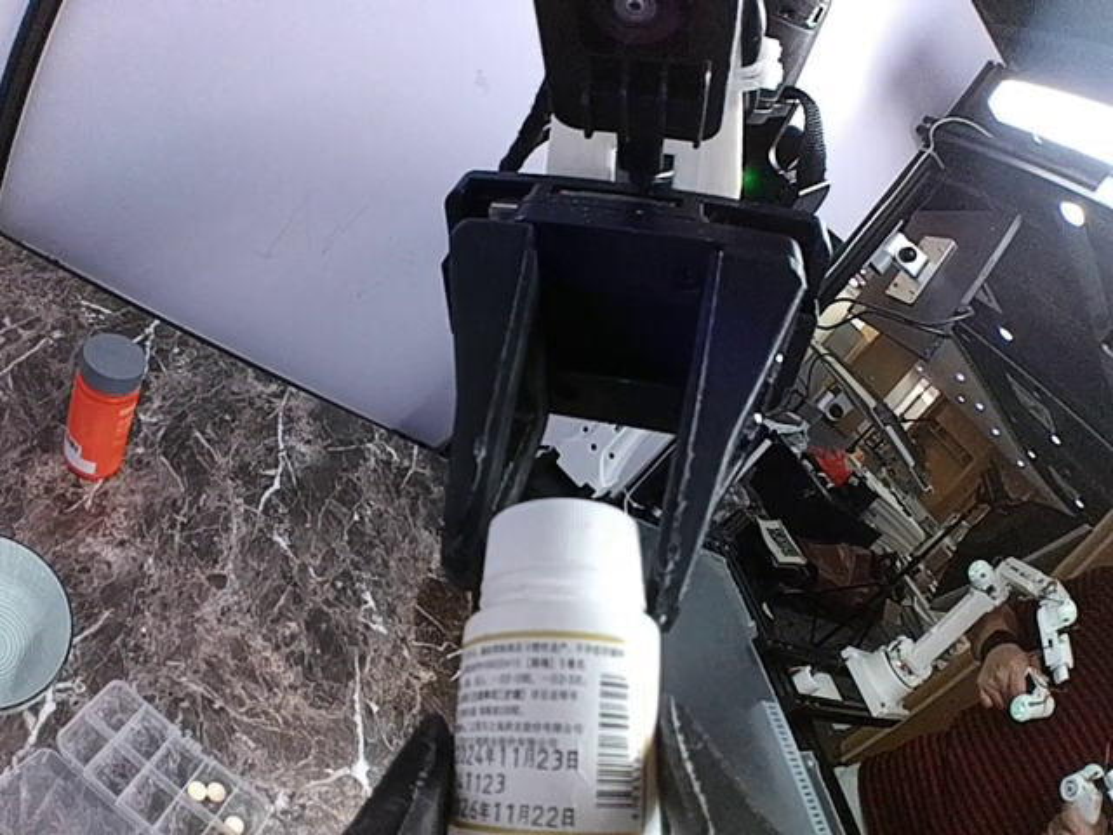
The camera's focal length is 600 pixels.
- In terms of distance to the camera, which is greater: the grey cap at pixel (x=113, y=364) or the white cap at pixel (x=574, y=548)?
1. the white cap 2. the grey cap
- 2
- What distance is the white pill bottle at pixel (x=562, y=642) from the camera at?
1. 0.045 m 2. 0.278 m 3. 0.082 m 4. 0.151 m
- 3
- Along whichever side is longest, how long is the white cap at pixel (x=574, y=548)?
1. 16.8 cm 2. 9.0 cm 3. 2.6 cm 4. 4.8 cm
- 3
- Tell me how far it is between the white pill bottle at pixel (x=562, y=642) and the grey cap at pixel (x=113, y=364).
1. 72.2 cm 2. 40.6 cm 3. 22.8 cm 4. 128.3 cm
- 2
